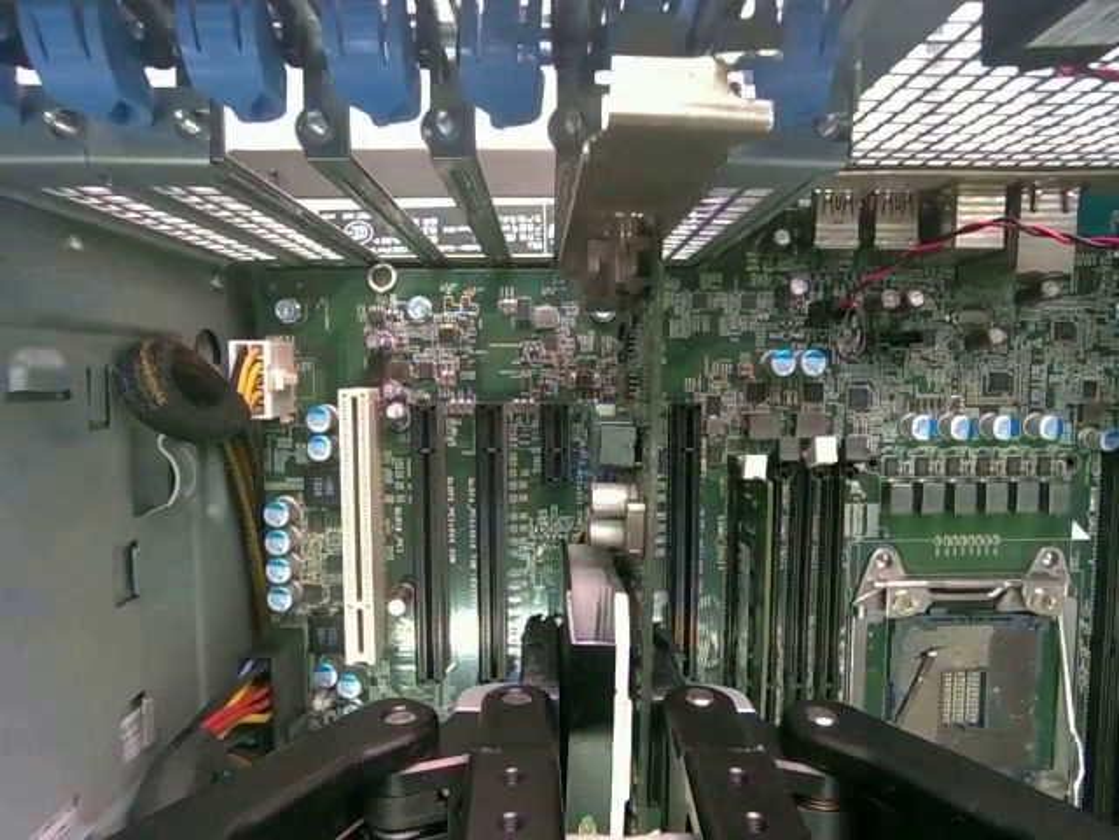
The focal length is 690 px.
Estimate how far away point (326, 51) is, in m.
0.10
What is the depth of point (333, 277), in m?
0.22
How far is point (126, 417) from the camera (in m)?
0.17
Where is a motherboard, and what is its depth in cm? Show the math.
Position in the image: (880, 476)
Endpoints: (270, 496), (1098, 524)
Span in the image = √((1098 − 270)² + (524 − 496)²) = 828 px
Real span ≈ 27.2 cm
Depth = focal length × real span ÷ span in the image = 690 × 27.2 ÷ 828 = 22.7 cm
